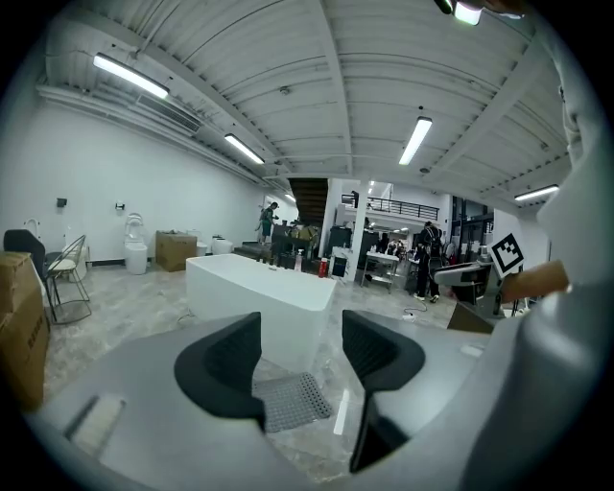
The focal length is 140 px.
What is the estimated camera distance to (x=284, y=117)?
199.4cm

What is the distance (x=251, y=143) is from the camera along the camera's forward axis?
2.848 metres

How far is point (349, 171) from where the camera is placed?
131.67 inches

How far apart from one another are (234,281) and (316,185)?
4.239 meters

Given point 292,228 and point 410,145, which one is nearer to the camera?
point 410,145

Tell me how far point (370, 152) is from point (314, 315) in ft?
10.954

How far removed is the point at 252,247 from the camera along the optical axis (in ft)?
15.035

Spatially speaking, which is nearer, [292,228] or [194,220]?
[194,220]

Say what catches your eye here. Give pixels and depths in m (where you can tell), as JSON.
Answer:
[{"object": "tub", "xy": [259, 297], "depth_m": 0.936}, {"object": "mat", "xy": [294, 401]}]

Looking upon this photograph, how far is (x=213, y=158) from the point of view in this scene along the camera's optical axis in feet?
9.385

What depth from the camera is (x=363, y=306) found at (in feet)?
7.125

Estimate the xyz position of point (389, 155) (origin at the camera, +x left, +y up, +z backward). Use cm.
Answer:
(-186.5, 191.0, -256.2)

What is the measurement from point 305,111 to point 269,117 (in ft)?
2.171

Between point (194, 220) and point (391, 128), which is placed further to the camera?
point (194, 220)

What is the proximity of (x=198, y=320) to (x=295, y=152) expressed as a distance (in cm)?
373.4

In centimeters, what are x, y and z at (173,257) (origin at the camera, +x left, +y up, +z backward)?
(233.2, -23.4, -209.3)

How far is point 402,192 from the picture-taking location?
27.542 ft

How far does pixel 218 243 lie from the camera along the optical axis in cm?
348.0
